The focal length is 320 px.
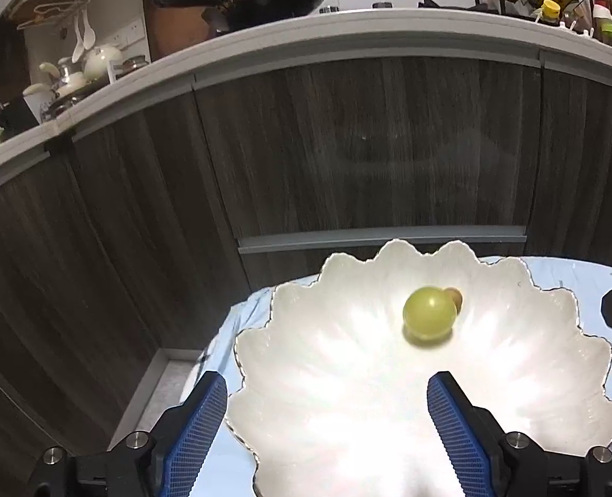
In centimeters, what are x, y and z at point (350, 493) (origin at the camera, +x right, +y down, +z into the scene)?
(2.7, 15.8, 16.5)

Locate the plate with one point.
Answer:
(331, 407)

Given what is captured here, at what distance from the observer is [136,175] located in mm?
603

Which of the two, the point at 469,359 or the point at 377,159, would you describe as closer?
the point at 469,359

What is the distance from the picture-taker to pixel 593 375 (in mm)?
152

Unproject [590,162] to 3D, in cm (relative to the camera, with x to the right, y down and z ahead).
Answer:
(52.4, -18.8, 41.7)

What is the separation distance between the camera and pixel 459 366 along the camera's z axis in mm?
245

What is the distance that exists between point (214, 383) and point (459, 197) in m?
0.541

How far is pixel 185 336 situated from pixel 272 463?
0.774 metres

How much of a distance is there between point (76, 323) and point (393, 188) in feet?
2.437

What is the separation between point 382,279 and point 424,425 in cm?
14.3

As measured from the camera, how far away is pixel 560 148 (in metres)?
0.427

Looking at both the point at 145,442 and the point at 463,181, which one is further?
the point at 463,181

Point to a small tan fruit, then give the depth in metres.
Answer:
[454, 297], 0.269 metres

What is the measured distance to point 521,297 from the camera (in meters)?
0.246

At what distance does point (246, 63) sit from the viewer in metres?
0.467

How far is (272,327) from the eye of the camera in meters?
0.255

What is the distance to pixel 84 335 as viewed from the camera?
0.625 metres

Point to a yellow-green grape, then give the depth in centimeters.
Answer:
[429,317], 25.2 centimeters

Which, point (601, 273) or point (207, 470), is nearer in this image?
point (207, 470)
